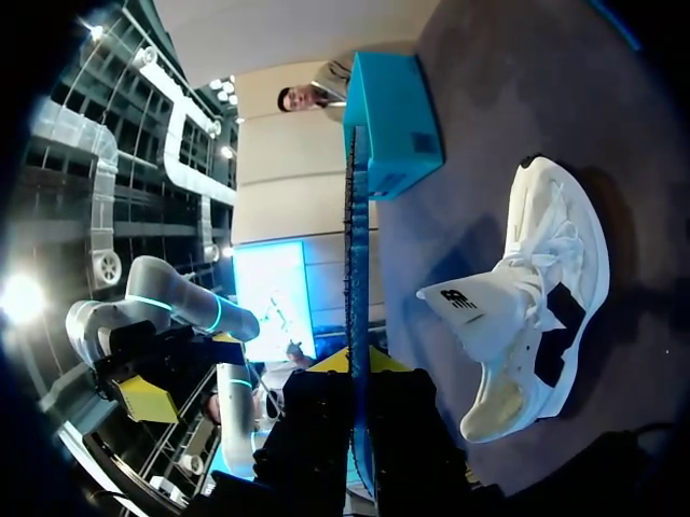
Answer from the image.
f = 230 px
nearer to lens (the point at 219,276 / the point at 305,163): The point at 305,163
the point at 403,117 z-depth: 36 centimetres
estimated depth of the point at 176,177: 323 centimetres
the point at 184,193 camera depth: 389 centimetres
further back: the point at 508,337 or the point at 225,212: The point at 225,212
